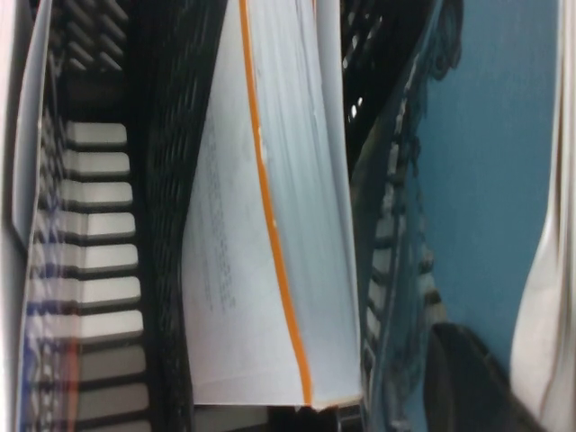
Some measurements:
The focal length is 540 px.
Tell me if the point at (x=488, y=194) is farther away than the point at (x=116, y=340). Write 1 for yes and 0 for no.
0
How much distance lies between the point at (x=287, y=186) and the point at (x=118, y=391), point to point (cm)? Leave out the unit.
25.2
quick check: the point at (x=287, y=186) or the point at (x=118, y=391) closer to cam?
point at (x=287, y=186)
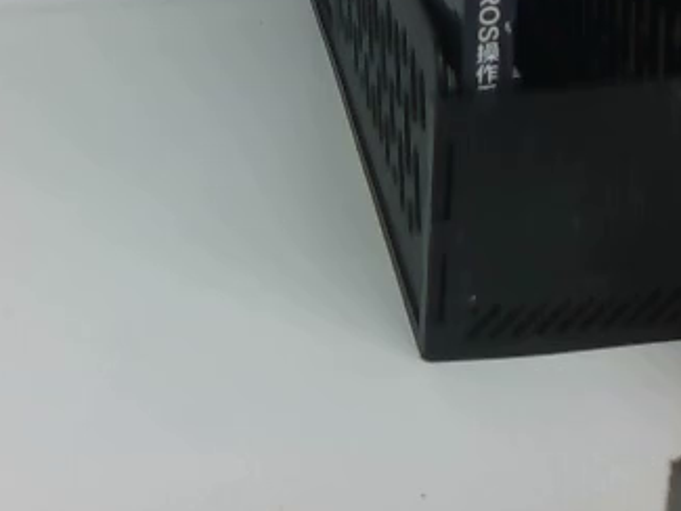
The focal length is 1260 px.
Tell me if the point at (x=22, y=298) is farther away than the point at (x=585, y=480). Write 1 for yes and 0 for no.
1
How much distance lies between the point at (x=585, y=480) and the point at (x=9, y=338), point to point (cm)? Leave out the unit.
19.0
quick check: the point at (x=321, y=109) or the point at (x=394, y=208) closer to cam?
point at (x=394, y=208)
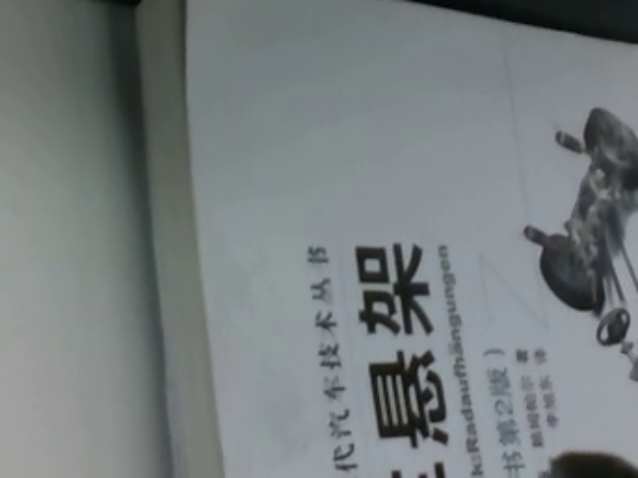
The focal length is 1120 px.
How much distance lies between the point at (x=15, y=38) and the point at (x=363, y=222), point to point (cm)? Leave out the unit.
10.7
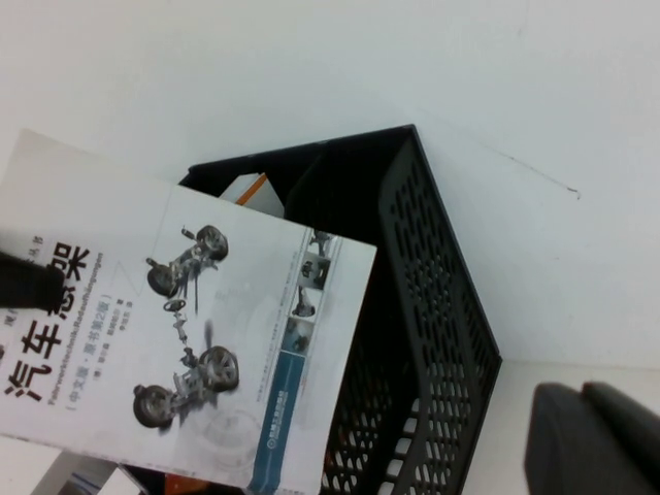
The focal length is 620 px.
How much distance lies between the point at (x=486, y=403) and the point at (x=500, y=354), point to point (cm)? Leave out the unit.
5.9
